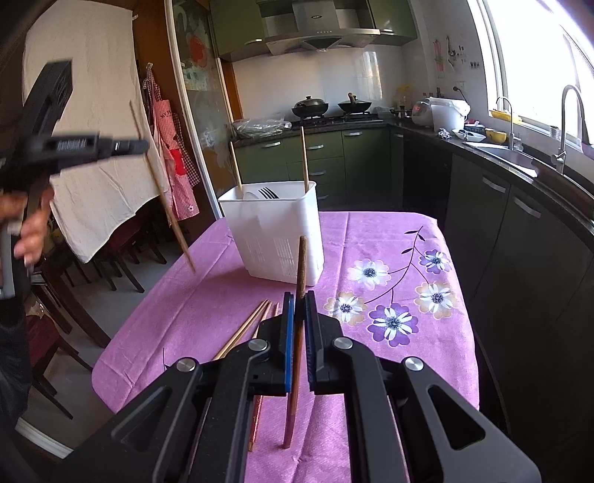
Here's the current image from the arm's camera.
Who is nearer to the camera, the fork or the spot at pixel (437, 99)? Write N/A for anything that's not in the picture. the fork
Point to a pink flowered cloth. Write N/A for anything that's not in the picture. (390, 282)
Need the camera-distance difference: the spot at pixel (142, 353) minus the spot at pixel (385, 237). -151 mm
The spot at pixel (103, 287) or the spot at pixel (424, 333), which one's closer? the spot at pixel (424, 333)
